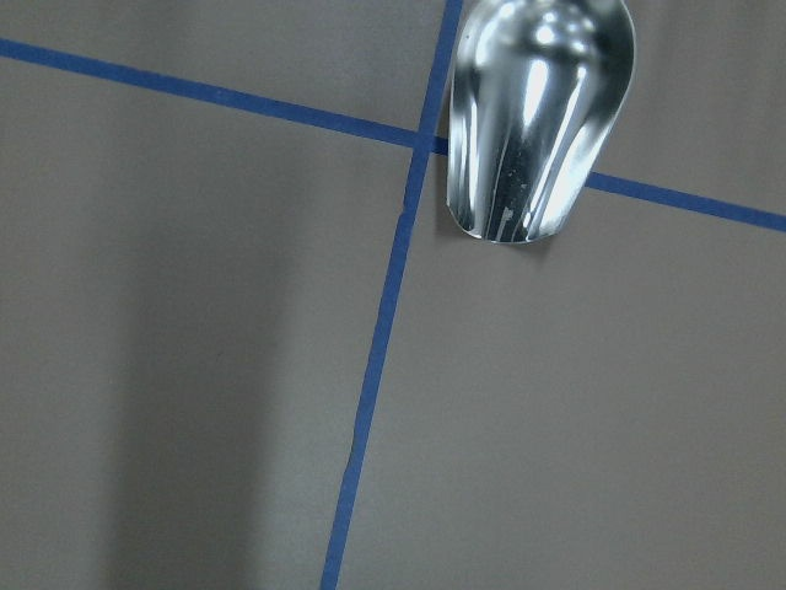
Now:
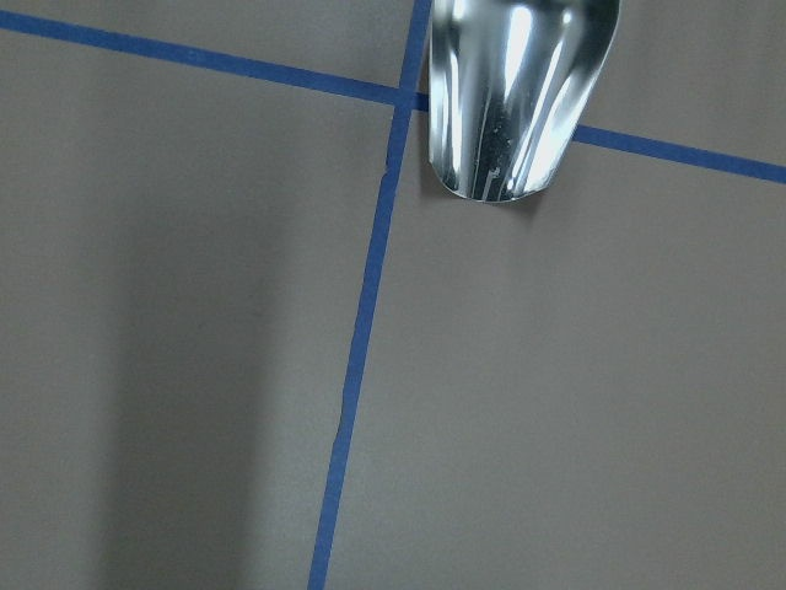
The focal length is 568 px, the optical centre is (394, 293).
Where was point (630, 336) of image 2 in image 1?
[638, 377]
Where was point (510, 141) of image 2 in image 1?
[524, 186]
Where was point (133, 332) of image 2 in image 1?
[150, 360]
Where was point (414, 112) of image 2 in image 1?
[432, 155]
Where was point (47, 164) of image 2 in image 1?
[74, 194]
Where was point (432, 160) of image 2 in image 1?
[449, 201]
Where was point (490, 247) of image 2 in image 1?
[502, 286]
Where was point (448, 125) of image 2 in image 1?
[466, 168]
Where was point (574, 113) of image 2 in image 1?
[587, 160]
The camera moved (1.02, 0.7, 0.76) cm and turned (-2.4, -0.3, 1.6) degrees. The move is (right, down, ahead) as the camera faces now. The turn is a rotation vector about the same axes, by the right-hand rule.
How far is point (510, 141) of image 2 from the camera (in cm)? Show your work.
Same point in image 1: (524, 186)
Lens distortion: small
With the camera's turn undone = (524, 186) rotated by (2.4, 0.3, -1.6) degrees = (525, 157)
Parallax in y = 157 - 141 = 16 px
Pixels from centre = 157 - 293 = -136 px
Depth = (focal length * move down - pixels from centre * move ahead) / parallax = (568 * 0.7 - (-136) * 0.76) / 16 = (397.6 - (-103.36)) / 16 = 500.96 / 16 = 31.3 cm
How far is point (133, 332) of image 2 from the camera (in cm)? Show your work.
Same point in image 1: (150, 360)
Lens distortion: small
With the camera's turn undone = (150, 360) rotated by (2.4, 0.3, -1.6) degrees = (156, 343)
Parallax in x = 156 - 133 = 23 px
Pixels from centre = 156 - 394 = -238 px
Depth = (focal length * move right - pixels from centre * move ahead) / parallax = (568 * 1.02 - (-238) * 0.76) / 23 = (579.36 - (-180.88)) / 23 = 760.24 / 23 = 33.1 cm
